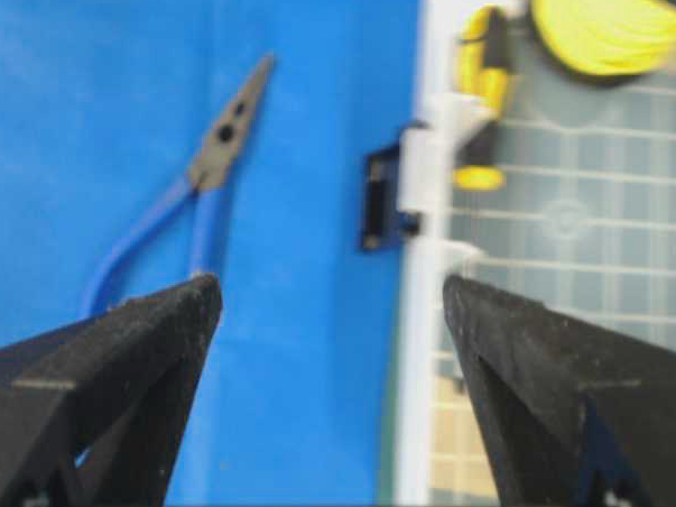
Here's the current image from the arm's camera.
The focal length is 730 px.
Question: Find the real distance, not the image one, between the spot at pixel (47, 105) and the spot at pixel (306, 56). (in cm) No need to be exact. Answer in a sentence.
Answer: The direct distance between the spot at pixel (47, 105) and the spot at pixel (306, 56) works out to 13 cm.

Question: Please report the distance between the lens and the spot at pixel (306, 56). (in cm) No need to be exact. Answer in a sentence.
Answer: From the viewpoint of this photo, the spot at pixel (306, 56) is 36 cm away.

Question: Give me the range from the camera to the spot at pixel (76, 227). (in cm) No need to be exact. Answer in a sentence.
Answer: The depth of the spot at pixel (76, 227) is 35 cm.

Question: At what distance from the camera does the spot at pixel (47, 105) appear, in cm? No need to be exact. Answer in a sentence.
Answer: From the look of it, the spot at pixel (47, 105) is 36 cm from the camera.

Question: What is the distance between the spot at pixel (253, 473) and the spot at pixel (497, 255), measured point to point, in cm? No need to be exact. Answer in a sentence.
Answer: The real-world distance between the spot at pixel (253, 473) and the spot at pixel (497, 255) is approximately 16 cm.

